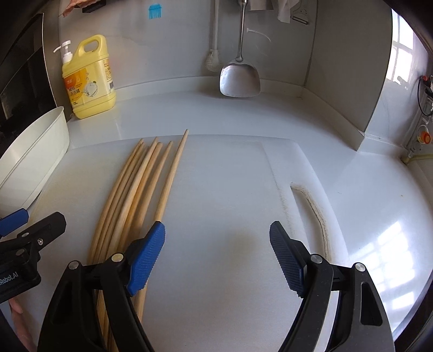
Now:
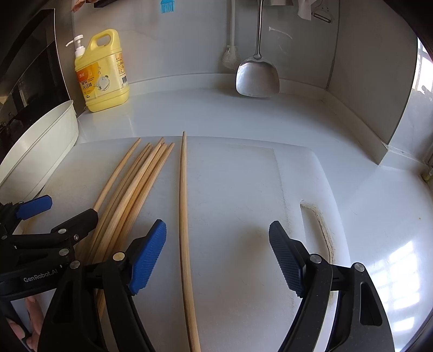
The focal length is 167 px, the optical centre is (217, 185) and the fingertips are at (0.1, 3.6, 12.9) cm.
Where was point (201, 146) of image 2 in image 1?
[196, 143]
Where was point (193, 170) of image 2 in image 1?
[190, 166]
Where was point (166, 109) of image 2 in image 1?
[155, 112]
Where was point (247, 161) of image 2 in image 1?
[239, 154]
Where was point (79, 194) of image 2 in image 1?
[77, 198]
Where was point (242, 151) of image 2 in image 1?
[233, 146]
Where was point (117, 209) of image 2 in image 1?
[122, 211]
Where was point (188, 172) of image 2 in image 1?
[184, 169]
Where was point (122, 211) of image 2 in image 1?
[126, 213]
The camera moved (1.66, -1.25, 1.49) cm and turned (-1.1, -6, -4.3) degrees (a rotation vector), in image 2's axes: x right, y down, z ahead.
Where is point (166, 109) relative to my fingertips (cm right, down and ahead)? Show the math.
Same point in image 1: (155, 112)
Lens distortion: too large to triangulate
Depth: about 28.5 cm
Right of the camera: about -9.7 cm
Down from the camera: about -14.5 cm
From the fingertips = (right, down, depth) - fingertips = (-9.7, -14.5, 28.5) - (0.1, 3.6, 12.9) = (-9.8, -18.1, 15.6) cm
Between the fingers? no
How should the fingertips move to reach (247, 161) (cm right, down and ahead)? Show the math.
Same point in image 1: (239, 154)
Lens distortion: small
Corrected for the turn = (239, 154) rotated by (1.1, 6, 4.3) degrees = (260, 152)
Disparity in x = 260 - 247 = 13 px
Pixels from centre = 260 - 217 = 43 px
Depth = (focal length * move right - pixels from centre * move ahead) / disparity = (167 * 1.66 - 43 * 1.49) / 13 = (277.22 - 64.07) / 13 = 213.15 / 13 = 16.4 cm
Right of the camera = (x - centre x) * depth / focal length = (247 - 217) * 16.4 / 167 = 2.9 cm
Down from the camera = (y - centre y) * depth / focal length = (161 - 185) * 16.4 / 167 = -2.4 cm
From the fingertips = (right, down, depth) - fingertips = (2.9, -2.4, 16.4) - (0.1, 3.6, 12.9) = (2.8, -6.0, 3.5) cm
Between the fingers? no
